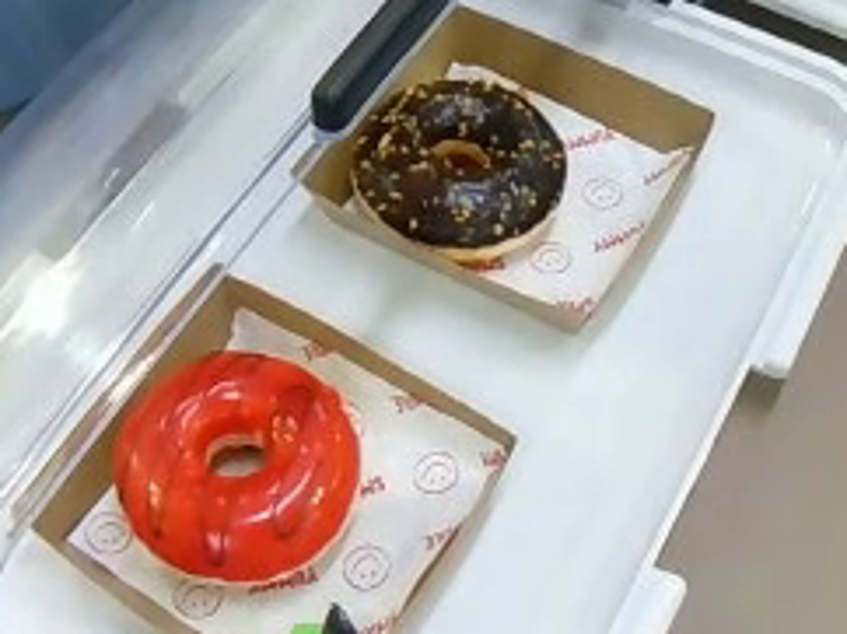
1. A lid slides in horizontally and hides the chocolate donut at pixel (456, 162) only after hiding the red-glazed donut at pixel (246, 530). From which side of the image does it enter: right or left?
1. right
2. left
2
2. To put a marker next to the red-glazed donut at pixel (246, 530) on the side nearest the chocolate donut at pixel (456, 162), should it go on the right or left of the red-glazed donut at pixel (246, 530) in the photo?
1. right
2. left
1
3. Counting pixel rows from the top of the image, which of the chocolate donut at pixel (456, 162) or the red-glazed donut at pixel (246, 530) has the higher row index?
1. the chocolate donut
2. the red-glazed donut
2
